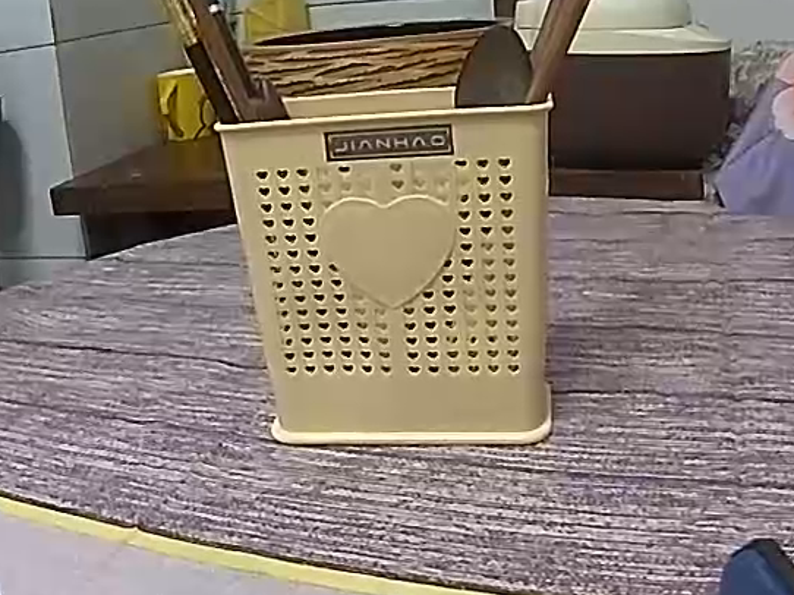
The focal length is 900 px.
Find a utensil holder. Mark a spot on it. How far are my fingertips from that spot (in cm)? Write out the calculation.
Where the fingertips would meet: pixel (365, 543), depth ≈ 12.9 cm
Utensil holder: pixel (384, 211), depth ≈ 37.3 cm
Ahead = object depth - fingertip depth = 37.3 - 12.9 = 24.4 cm
Right of the fingertips ≈ 1.0 cm
Down from the fingertips ≈ -7.1 cm
Distance = √(ahead² + right² + down²) = √(24.4² + 1.0² + (-7.1)²) = 25.4 cm
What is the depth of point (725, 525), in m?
0.322
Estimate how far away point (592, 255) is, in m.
0.637
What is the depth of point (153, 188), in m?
1.070
